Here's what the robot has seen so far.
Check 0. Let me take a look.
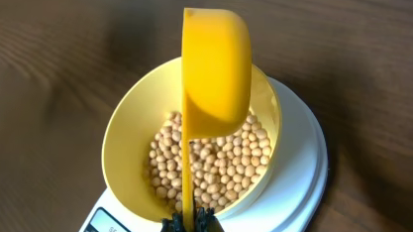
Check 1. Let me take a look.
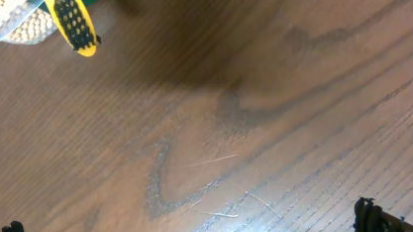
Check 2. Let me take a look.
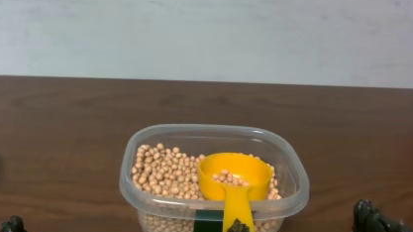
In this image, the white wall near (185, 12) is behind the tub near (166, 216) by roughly 33.1 cm.
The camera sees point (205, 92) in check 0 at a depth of 11.5 cm.
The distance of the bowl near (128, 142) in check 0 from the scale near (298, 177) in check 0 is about 12.0 cm.
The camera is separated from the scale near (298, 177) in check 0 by 20.8 cm.
